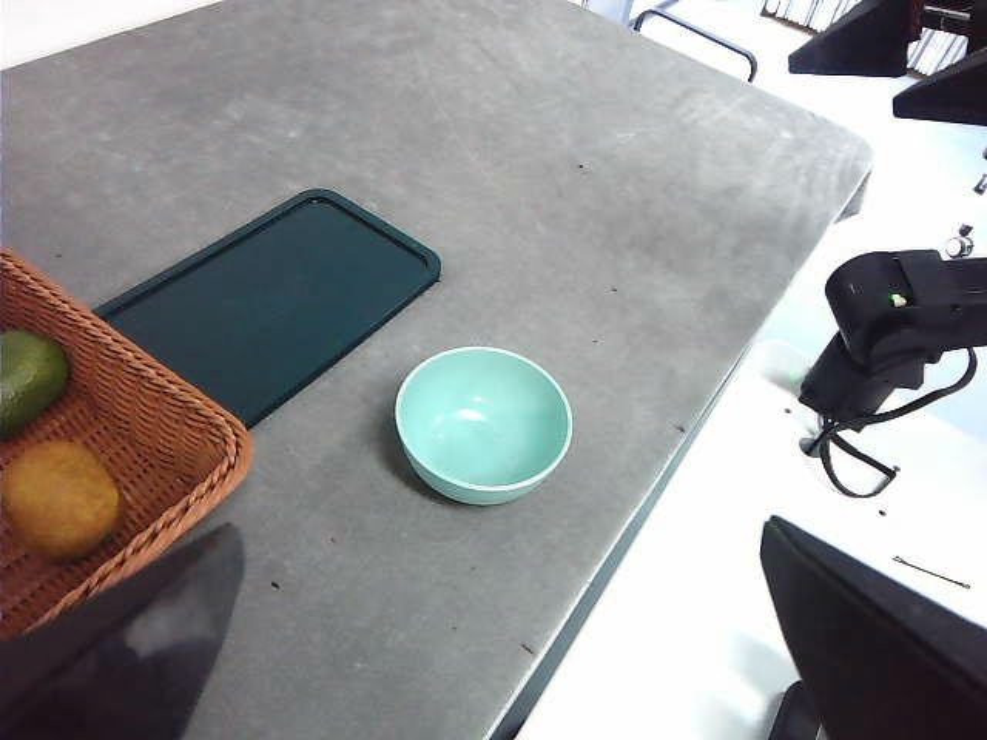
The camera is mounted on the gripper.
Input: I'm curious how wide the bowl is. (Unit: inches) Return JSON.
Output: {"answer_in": 4.7}
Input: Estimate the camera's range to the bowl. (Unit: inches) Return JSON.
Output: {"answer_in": 20.4}
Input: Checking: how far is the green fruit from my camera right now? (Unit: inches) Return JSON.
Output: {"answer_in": 17.3}
